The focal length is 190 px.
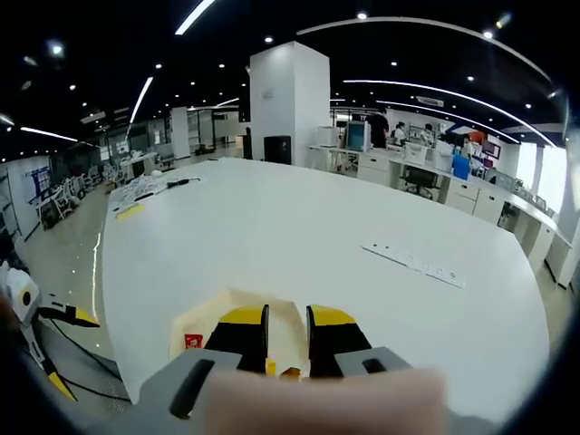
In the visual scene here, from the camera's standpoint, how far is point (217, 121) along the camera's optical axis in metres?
5.861

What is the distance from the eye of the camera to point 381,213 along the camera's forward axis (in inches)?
24.70

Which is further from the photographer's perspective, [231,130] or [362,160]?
[231,130]

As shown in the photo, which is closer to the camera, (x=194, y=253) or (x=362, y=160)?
(x=194, y=253)

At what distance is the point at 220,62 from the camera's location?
111.50 inches

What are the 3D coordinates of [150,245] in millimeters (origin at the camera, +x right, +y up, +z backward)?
(-399, -73, -453)

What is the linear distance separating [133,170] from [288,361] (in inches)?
232.24

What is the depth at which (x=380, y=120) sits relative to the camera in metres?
3.652

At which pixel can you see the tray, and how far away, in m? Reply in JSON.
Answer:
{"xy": [195, 322], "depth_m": 0.246}

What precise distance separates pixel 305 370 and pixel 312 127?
3.266 m

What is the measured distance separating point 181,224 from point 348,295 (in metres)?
0.537

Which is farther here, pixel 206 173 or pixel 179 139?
pixel 179 139

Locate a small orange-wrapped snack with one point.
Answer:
(290, 372)

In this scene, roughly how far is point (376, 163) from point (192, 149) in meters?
6.953

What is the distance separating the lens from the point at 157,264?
38.3 cm

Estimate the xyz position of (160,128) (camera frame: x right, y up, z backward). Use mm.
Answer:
(-4834, 3505, -5503)

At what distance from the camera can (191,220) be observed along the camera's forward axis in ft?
1.928

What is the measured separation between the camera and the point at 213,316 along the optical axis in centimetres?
26.9

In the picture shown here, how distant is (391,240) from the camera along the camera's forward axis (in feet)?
1.556
